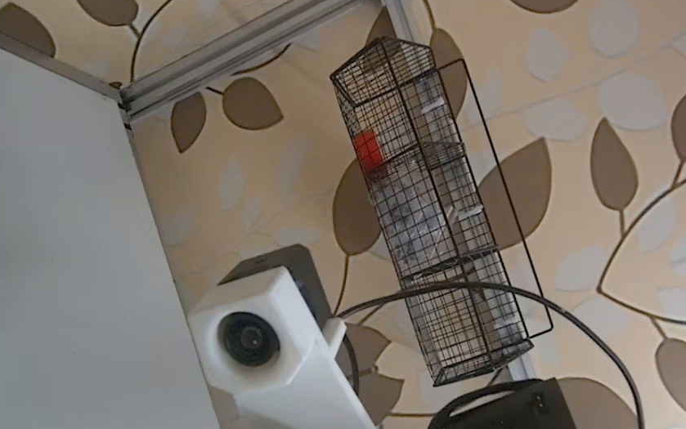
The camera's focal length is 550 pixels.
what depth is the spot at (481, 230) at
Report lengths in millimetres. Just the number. 701
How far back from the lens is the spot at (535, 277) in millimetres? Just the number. 710
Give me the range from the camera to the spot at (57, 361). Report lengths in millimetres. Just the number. 520
